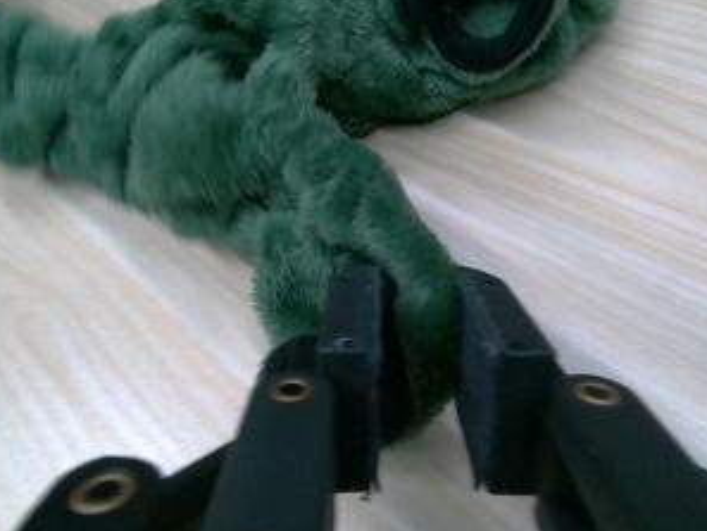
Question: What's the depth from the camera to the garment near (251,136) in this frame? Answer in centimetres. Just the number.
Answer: 14.5

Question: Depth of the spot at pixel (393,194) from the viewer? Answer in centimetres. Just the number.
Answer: 11.5

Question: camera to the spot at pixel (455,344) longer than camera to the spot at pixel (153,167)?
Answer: No.

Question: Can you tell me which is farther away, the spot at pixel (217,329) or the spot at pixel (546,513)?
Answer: spot at pixel (217,329)

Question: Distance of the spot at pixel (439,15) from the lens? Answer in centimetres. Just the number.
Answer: 16.8

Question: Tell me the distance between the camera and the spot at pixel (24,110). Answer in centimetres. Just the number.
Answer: 19.1

